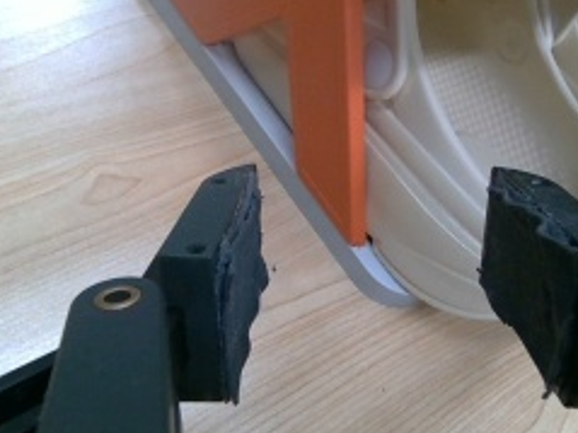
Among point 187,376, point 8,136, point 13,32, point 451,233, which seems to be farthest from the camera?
point 13,32

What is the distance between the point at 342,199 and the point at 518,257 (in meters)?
0.10

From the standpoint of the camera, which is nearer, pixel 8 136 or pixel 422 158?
pixel 422 158

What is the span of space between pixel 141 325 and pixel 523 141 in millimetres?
183

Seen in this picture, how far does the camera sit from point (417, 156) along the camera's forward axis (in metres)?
0.17

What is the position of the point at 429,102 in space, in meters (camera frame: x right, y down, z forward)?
(0.045, -0.037, 0.166)

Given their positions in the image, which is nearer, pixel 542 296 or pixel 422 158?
pixel 542 296

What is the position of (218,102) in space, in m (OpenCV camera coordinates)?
(-0.030, -0.049, 0.229)

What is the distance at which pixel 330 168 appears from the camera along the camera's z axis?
7.42 inches

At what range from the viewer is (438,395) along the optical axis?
0.630 ft

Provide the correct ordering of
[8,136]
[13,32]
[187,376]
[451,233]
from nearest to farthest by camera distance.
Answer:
[187,376]
[451,233]
[8,136]
[13,32]

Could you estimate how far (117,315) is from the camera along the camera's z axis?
70mm

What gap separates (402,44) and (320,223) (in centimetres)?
7.6

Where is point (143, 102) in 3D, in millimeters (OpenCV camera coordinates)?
(-59, -47, 217)

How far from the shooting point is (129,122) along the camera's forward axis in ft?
0.69

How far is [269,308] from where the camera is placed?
0.619 feet

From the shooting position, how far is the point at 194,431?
0.531 ft

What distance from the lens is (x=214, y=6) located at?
8.15 inches

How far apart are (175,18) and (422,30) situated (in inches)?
4.38

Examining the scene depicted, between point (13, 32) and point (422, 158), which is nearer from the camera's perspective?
point (422, 158)

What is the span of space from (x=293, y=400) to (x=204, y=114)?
120 mm

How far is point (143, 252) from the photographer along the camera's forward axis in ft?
0.61

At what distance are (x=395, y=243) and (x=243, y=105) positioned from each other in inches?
3.38
